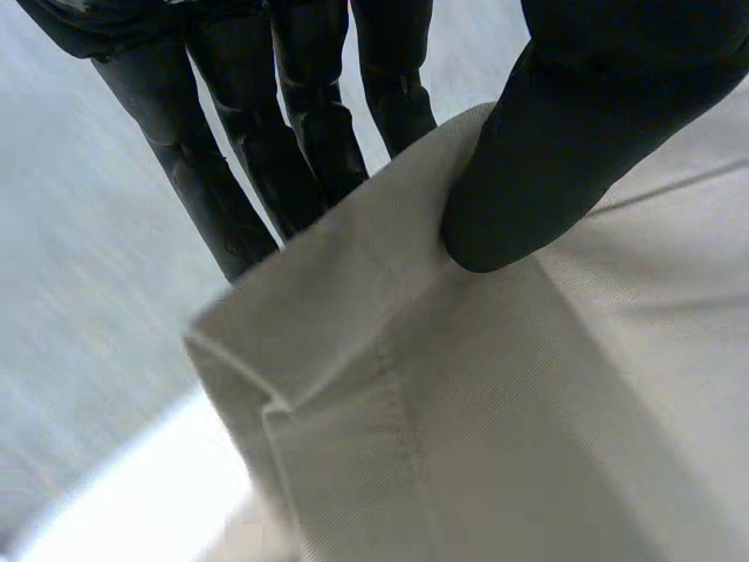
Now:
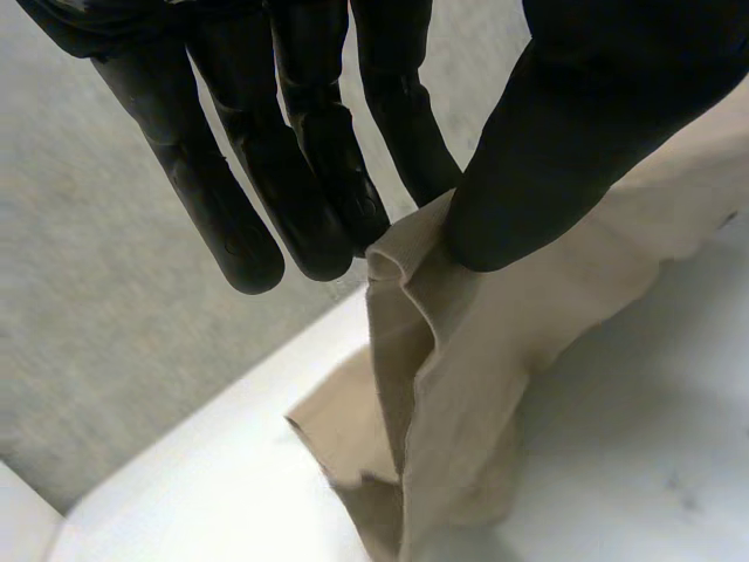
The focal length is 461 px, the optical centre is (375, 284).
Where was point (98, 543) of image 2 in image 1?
out of view
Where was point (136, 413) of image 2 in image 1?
[94, 428]
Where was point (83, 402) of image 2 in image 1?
[26, 418]
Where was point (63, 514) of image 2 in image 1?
[6, 557]
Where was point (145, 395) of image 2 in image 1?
[104, 405]
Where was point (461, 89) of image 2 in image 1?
[457, 38]
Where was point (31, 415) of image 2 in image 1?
out of view
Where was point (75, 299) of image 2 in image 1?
[7, 293]
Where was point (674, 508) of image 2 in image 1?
out of view
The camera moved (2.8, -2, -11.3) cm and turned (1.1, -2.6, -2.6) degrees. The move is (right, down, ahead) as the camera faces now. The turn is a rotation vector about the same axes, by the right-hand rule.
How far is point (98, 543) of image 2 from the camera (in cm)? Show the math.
Same point in image 1: out of view, so can't triangulate
Depth ≈ 59.9 cm
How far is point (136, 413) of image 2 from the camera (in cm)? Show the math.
Same point in image 1: (94, 428)
Lens distortion: small
Without the rotation = (94, 428) rotated by (-1.1, 2.6, 2.6) degrees = (114, 422)
Disparity in x = 114 - 136 = -22 px
Pixels from centre = 114 - 375 = -261 px
Depth = (focal length * move right - pixels from centre * move ahead) / disparity = (461 * 2.8 - (-261) * (-11.3)) / (-22) = (1290.8 - 2949.3) / (-22) = -1658.5 / (-22) = 75.4 cm
